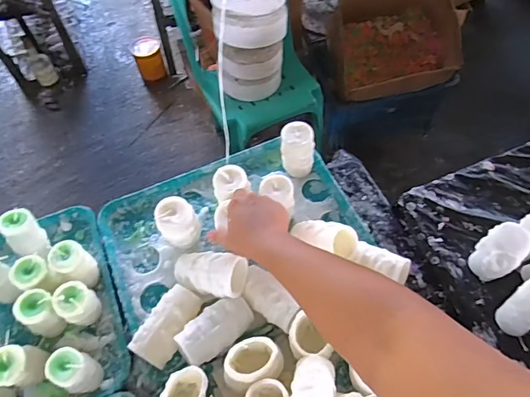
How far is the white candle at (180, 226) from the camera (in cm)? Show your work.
Edges: (177, 196), (177, 249)
True size ≈ 9.2 cm
Size in the image = 249 − 196 = 53 px
Focal length ≈ 430 px
Depth = focal length × true size ÷ size in the image = 430 × 9.2 ÷ 53 = 74.6 cm
